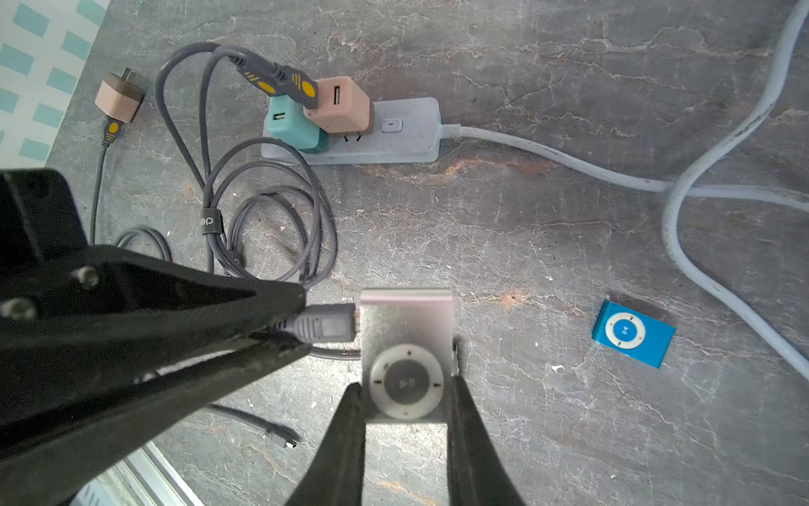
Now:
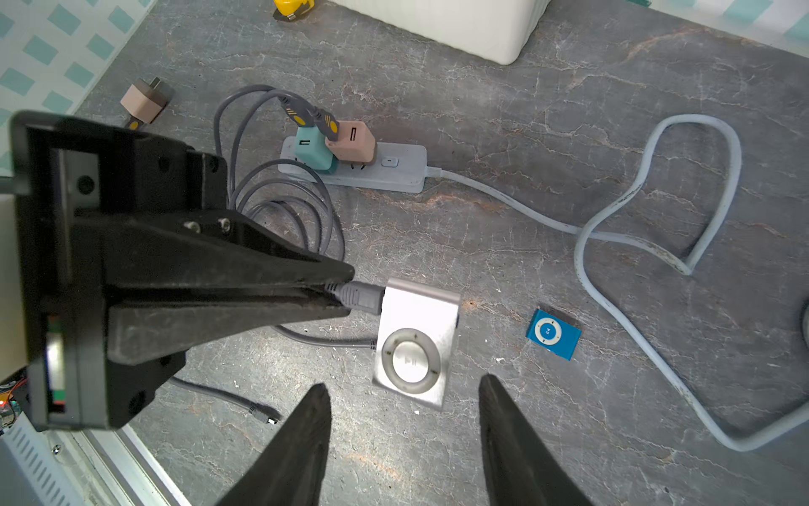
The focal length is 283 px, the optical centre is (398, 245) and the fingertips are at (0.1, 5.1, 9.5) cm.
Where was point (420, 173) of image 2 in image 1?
[432, 135]
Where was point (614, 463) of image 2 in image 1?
[732, 501]
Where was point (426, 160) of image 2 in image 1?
[439, 116]
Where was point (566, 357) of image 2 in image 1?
[653, 364]
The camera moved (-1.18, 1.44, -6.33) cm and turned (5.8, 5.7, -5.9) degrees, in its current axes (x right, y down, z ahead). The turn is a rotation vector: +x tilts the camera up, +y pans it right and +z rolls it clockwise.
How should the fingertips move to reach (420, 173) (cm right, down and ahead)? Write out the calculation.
Same point in image 1: (432, 135)
Lens distortion: small
Corrected for the turn = (432, 135) rotated by (-5.8, -5.7, 5.9) degrees = (412, 170)
Parallax in x = 412 − 420 = -8 px, too small to triangulate
Depth by eye ≈ 30.0 cm
Right of the camera ≈ 2.3 cm
Down from the camera ≈ -7.1 cm
From the fingertips = (right, down, depth) − fingertips = (2.3, -7.1, 30.0) − (0.1, 5.1, 9.5) = (2.2, -12.2, 20.5) cm
If I closed now, would that point be between the fingertips? no
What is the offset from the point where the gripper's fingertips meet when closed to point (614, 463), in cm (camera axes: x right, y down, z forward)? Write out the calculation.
Same point in image 1: (732, 501)
Lens distortion: small
Corrected for the turn = (732, 501) rotated by (-5.8, -5.7, 5.9) degrees = (673, 560)
Parallax in y = 560 − 463 = 97 px
Pixels from centre = 560 − 245 = 315 px
Depth = (focal length × move down − pixels from centre × move ahead) / parallax = (283 × 1.44 − 315 × (-6.33)) / 97 = (407.52 − (-1993.95)) / 97 = 2401.47 / 97 = 24.8 cm
Right of the camera ≈ 19.0 cm
Down from the camera ≈ 17.9 cm
From the fingertips = (right, down, depth) − fingertips = (19.0, 17.9, 24.8) − (0.1, 5.1, 9.5) = (18.9, 12.8, 15.3) cm
If I closed now, would that point be between the fingertips? no
